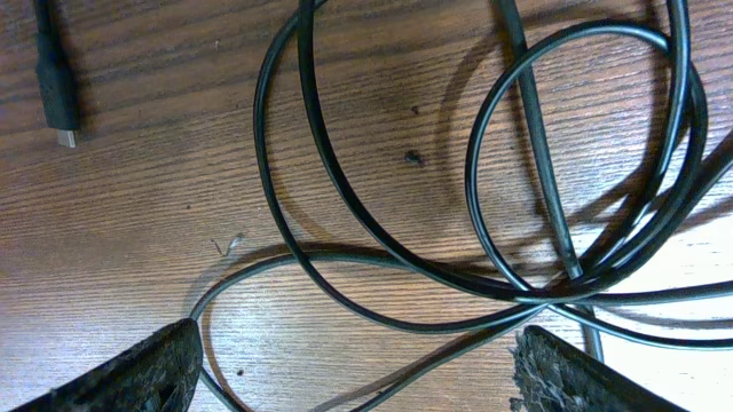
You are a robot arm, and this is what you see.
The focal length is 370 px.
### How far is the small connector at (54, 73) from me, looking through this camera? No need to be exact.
13 centimeters

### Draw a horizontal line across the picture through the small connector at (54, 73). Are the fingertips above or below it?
below

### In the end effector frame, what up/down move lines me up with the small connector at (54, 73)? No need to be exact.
6 centimeters up

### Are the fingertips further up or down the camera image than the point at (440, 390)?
up

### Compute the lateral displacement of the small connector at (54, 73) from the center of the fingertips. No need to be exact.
11 centimeters left

